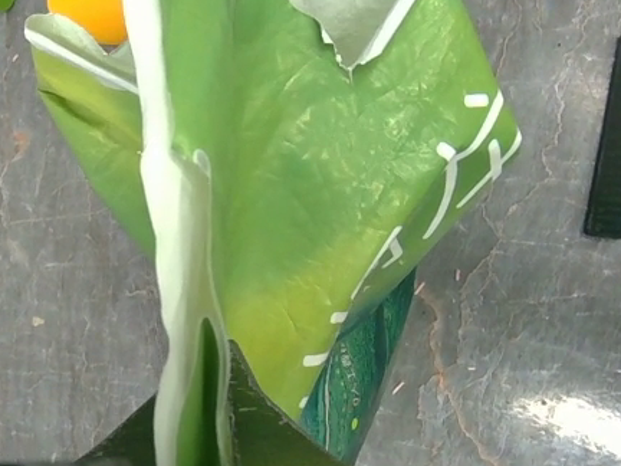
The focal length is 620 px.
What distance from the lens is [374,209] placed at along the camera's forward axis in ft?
0.50

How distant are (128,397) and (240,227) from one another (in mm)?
293

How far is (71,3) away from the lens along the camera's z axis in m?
0.39

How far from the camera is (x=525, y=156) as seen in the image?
34.7 centimetres

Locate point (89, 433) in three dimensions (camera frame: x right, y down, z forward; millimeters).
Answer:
(-149, 136, 396)

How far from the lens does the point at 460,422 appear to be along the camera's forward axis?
348 mm

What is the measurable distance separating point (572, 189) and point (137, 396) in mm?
281

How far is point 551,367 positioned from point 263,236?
0.816 ft

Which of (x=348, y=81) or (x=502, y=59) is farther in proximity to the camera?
(x=502, y=59)

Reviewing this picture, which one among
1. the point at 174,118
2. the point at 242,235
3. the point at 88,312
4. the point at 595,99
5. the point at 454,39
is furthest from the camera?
the point at 88,312

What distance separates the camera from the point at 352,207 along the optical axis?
15.1cm

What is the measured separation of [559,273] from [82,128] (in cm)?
26.2

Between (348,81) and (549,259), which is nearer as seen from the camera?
(348,81)

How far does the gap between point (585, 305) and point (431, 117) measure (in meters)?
0.22

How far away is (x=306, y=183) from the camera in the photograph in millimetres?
146

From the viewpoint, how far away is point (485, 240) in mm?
350

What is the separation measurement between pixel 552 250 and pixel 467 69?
0.20m

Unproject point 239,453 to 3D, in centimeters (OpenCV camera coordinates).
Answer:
(-1.0, 2.9, 8.0)

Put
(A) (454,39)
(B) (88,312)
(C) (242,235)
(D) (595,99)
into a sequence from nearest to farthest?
(C) (242,235)
(A) (454,39)
(D) (595,99)
(B) (88,312)

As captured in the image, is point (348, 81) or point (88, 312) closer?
point (348, 81)

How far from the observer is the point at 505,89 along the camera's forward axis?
0.35 metres

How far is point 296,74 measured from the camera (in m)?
0.14

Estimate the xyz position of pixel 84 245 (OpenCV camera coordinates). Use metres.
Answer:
(-0.153, 0.008, 0.402)
